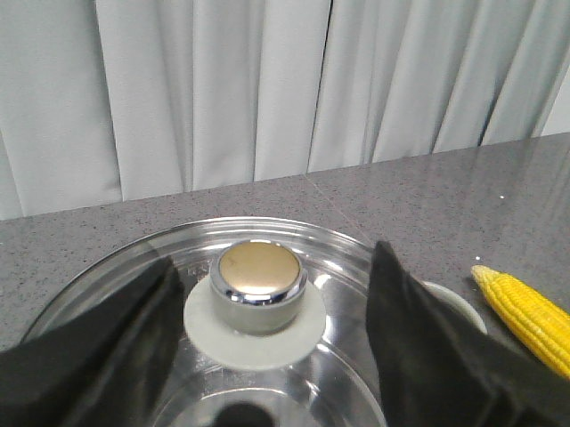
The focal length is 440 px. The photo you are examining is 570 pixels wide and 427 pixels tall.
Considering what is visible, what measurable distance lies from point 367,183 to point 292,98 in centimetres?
18.2

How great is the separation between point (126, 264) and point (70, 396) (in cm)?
23.1

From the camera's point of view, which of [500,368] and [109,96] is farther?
[109,96]

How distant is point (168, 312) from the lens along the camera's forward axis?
0.323 feet

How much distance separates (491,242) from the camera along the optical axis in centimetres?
57.7

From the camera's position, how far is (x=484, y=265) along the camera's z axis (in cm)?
53.3

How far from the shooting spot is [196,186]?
24.65 inches

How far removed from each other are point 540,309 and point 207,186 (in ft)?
1.420

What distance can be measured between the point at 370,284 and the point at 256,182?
54.8cm

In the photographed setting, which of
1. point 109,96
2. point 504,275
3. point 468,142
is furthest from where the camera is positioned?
point 468,142

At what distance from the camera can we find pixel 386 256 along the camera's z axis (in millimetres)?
112

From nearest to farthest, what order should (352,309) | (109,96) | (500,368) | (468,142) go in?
(500,368), (352,309), (109,96), (468,142)

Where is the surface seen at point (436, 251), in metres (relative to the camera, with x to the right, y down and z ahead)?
(0.190, 0.072, 0.550)

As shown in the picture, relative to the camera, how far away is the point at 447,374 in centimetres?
7.7

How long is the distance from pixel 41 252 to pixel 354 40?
0.478 m

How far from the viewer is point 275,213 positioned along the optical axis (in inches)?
23.24

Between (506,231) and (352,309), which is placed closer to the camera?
(352,309)

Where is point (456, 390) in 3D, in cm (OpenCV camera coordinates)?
(2.9, 3.3, 7.4)

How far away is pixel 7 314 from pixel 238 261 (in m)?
0.324

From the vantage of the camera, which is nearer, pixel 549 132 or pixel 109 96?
pixel 109 96

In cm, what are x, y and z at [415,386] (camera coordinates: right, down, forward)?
(2.5, 3.8, 8.6)

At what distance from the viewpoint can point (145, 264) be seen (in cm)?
28.9

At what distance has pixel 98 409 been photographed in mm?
70
